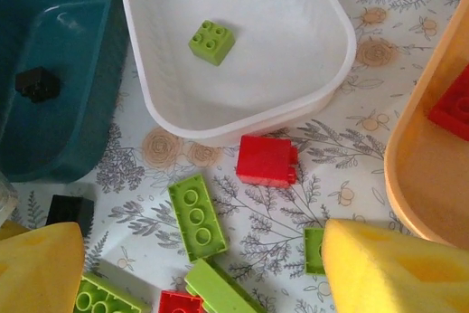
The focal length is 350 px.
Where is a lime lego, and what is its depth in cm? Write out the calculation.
Position in the image: (211, 42)
Edge pixels: (201, 58), (222, 25)
Apparent span = sqrt((222 - 201)**2 + (58 - 25)**2) = 39 px
Real span ~ 3.7 cm
Depth = focal length * real span / apparent span = 350 * 3.7 / 39 = 33.2 cm
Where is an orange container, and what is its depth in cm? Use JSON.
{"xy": [413, 159], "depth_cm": 26.0}
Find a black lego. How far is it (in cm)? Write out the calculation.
Position in the image: (38, 82)
Edge pixels: (18, 91), (58, 78)
Apparent span = sqrt((58 - 18)**2 + (91 - 78)**2) = 42 px
Real span ~ 4.2 cm
Depth = focal length * real span / apparent span = 350 * 4.2 / 42 = 35.0 cm
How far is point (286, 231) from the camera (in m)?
0.269
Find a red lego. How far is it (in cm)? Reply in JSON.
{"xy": [267, 161], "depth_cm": 26.4}
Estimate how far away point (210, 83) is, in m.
0.337
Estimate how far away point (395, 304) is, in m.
0.061
